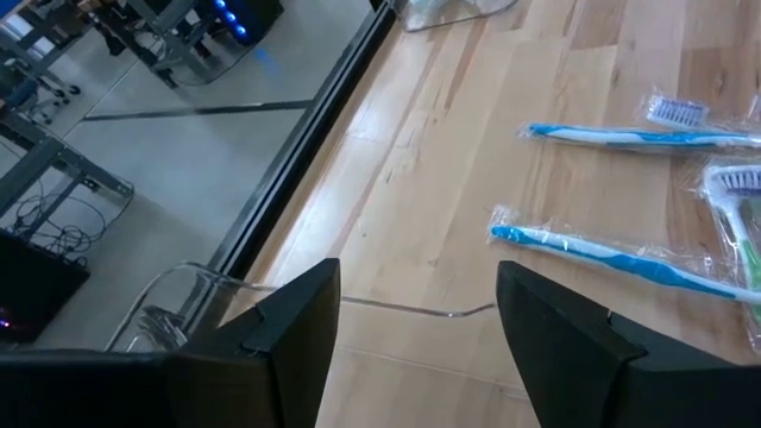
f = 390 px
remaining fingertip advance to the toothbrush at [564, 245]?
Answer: about 12.1 centimeters
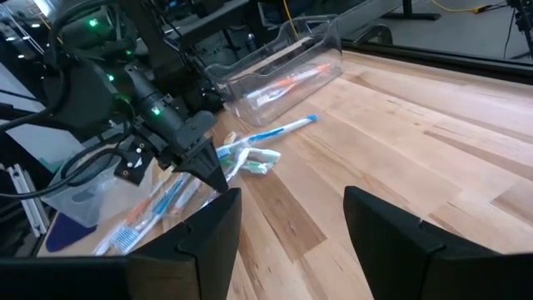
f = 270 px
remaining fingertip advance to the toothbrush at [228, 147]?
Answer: about 31.4 centimeters
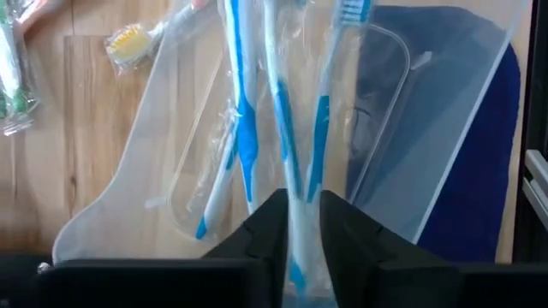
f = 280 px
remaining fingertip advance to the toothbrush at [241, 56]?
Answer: about 9.0 centimeters
